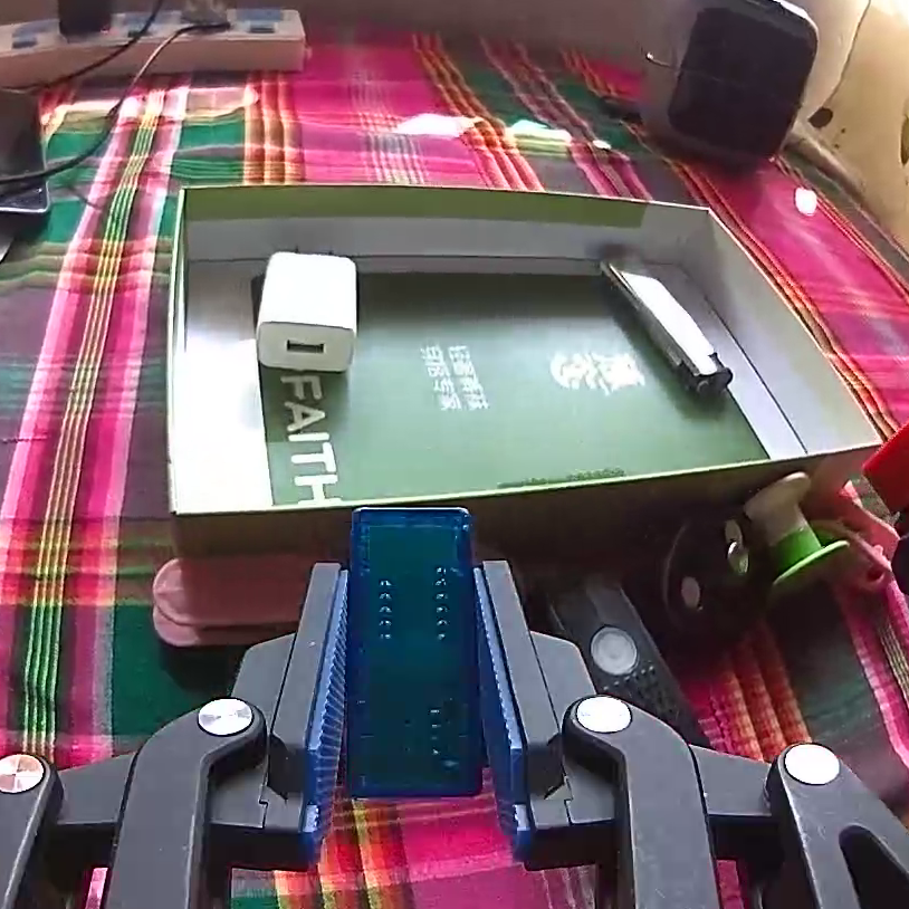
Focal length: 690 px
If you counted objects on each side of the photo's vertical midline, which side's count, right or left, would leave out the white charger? right
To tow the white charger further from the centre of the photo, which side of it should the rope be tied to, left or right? left
